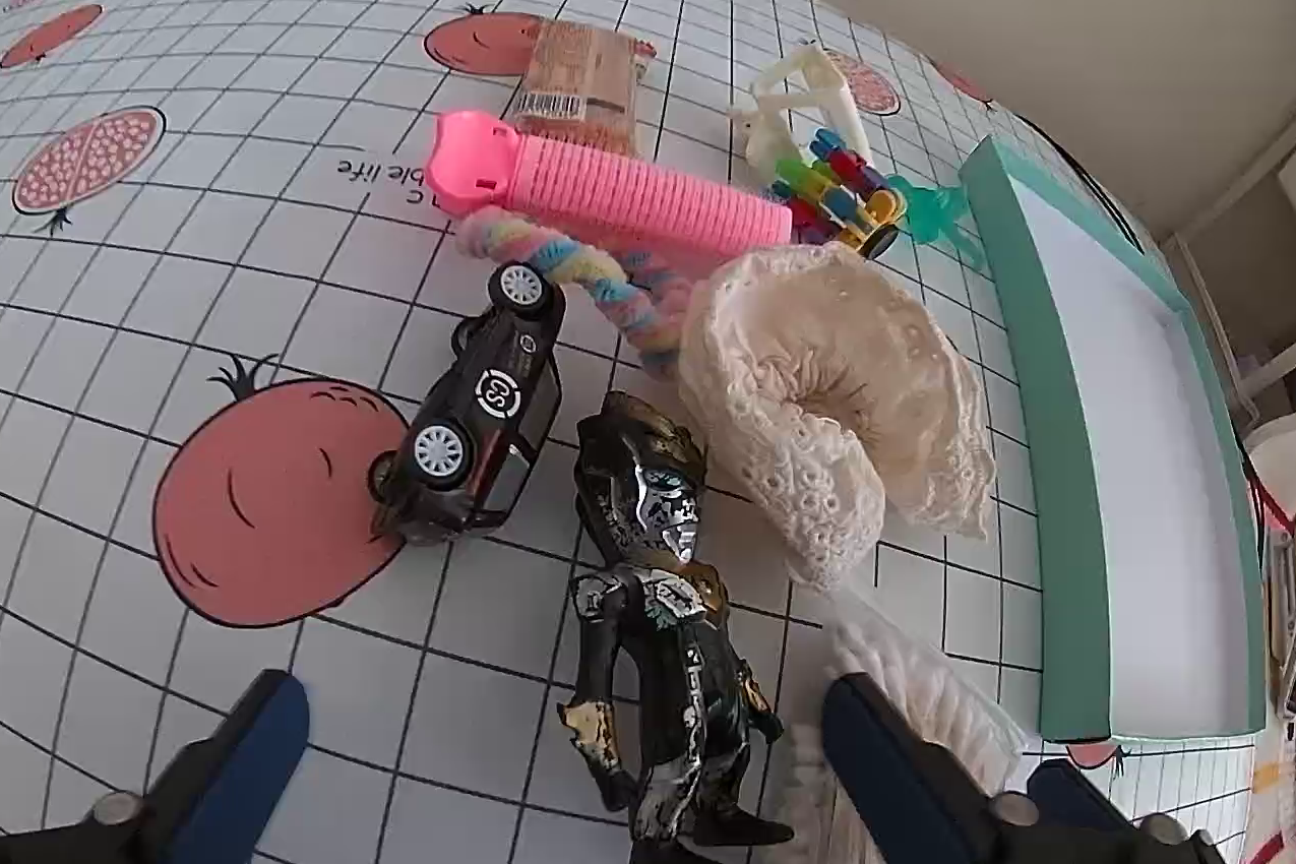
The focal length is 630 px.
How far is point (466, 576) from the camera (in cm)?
15.0
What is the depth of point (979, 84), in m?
0.334
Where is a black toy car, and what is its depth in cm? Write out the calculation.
Pixel: (458, 474)
Opposite edges: (433, 387), (538, 451)
Apparent span = √((538 − 433)² + (451 − 387)²) = 123 px
Physical span ≈ 2.7 cm
Depth = focal length × physical span ÷ apparent span = 630 × 2.7 ÷ 123 = 13.8 cm
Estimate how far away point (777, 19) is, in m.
0.292
